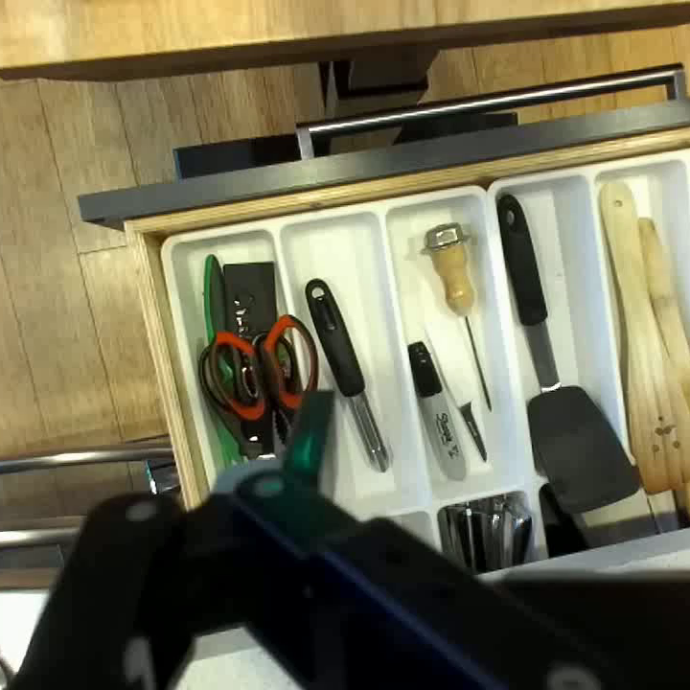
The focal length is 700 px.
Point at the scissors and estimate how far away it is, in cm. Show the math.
Position in the image: (256, 396)
Edges: (208, 401), (317, 374)
Size in pixels = sqrt((317 - 208)^2 + (401 - 374)^2) = 112 px
Physical size ≈ 9.8 cm
Distance = focal length * physical size / size in pixels = 700 * 9.8 / 112 = 61.3 cm
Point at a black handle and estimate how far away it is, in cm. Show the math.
Position in the image: (320, 298)
Edges: (312, 280), (355, 395)
Size in pixels = sqrt((355 - 312)^2 + (395 - 280)^2) = 123 px
Physical size ≈ 11.1 cm
Distance = focal length * physical size / size in pixels = 700 * 11.1 / 123 = 63.2 cm
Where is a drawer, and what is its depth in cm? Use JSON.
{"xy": [329, 190], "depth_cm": 59.3}
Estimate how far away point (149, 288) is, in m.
0.561
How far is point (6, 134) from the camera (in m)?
1.316
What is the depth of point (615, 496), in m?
0.617
